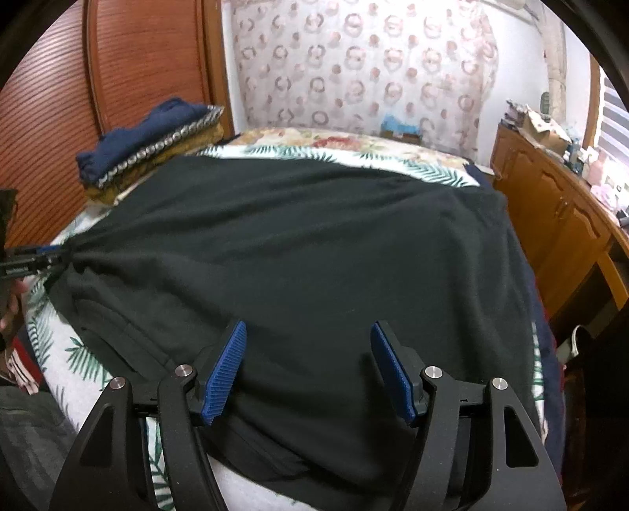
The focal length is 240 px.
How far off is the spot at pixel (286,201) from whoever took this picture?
25.2cm
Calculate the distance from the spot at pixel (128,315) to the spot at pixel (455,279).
24.1cm
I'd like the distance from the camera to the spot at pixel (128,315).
14.5cm
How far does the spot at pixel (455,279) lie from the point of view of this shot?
14.6cm
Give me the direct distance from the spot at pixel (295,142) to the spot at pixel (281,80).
106.4cm
